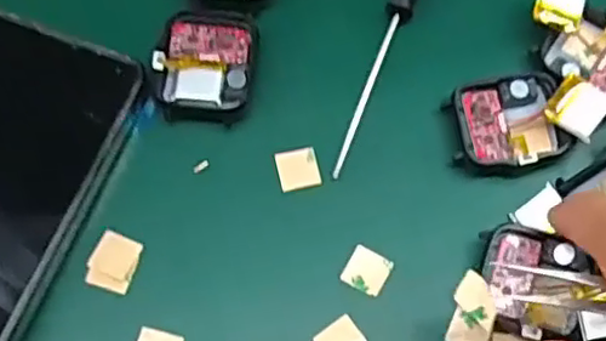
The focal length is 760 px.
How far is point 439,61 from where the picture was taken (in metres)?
0.312

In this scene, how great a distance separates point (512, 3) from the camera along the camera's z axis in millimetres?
320

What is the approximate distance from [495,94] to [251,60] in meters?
0.098

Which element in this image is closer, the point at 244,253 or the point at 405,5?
the point at 244,253

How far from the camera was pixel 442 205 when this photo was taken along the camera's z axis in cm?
29.0

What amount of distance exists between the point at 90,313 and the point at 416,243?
122 millimetres

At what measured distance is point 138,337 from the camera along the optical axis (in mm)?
273

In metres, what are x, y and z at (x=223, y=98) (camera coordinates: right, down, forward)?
(-0.030, -0.027, 0.302)

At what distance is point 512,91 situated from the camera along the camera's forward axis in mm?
297

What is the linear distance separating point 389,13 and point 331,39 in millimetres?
26

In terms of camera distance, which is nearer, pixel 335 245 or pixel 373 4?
pixel 335 245

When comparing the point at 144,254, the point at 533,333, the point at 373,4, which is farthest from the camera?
the point at 373,4

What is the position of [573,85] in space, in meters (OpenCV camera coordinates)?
(0.104, -0.033, 0.286)

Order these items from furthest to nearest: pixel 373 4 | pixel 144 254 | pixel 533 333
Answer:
pixel 373 4
pixel 144 254
pixel 533 333

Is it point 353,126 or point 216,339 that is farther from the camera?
point 353,126

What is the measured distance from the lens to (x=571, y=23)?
0.301 metres

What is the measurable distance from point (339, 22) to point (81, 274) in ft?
0.461

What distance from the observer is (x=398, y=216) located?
11.37 inches

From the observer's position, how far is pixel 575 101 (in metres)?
0.283

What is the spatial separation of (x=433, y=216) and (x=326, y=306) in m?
0.054

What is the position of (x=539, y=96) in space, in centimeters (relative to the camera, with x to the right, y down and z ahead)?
(9.5, -3.0, 29.8)

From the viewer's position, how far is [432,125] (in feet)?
0.990

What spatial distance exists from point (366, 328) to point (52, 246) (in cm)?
11.7
